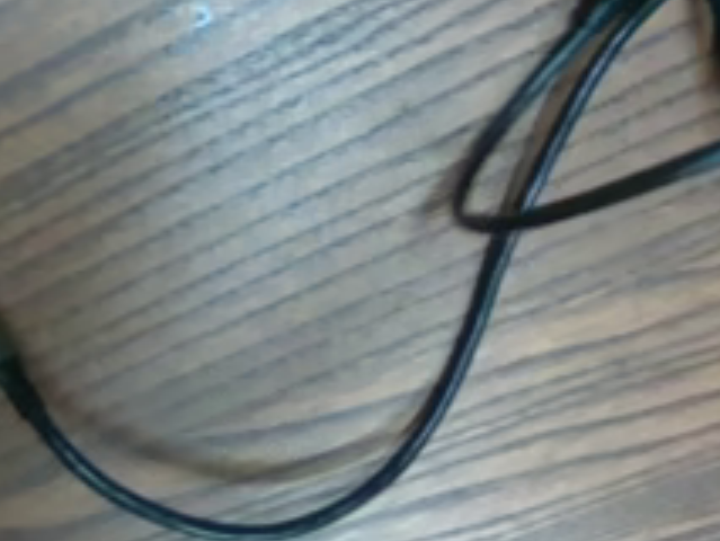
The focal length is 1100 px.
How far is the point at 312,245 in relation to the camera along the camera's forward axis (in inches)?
11.34

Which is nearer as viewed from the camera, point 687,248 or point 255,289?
point 255,289

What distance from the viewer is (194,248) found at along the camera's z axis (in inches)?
11.10

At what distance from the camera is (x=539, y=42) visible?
294mm

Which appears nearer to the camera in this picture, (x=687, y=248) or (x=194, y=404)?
(x=194, y=404)

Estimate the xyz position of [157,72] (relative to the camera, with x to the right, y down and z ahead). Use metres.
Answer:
(-0.051, -0.049, 0.275)

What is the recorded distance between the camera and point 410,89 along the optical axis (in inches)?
11.35

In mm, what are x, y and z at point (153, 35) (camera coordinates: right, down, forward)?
(-52, -58, 274)

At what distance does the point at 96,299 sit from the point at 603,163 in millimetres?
137

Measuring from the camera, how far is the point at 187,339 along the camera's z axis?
0.28m

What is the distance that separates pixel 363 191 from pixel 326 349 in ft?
0.14

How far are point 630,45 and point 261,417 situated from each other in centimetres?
13.6

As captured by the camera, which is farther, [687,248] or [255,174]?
[687,248]

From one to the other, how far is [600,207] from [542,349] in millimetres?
40

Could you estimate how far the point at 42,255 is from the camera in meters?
0.27

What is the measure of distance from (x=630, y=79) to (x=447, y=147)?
0.05 meters

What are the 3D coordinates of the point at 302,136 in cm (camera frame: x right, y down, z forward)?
(-1.5, -3.4, 28.4)

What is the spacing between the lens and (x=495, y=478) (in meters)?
0.31

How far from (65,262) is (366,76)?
3.55 inches

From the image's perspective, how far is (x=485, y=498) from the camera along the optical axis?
30.6 centimetres

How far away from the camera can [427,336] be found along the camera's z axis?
297mm
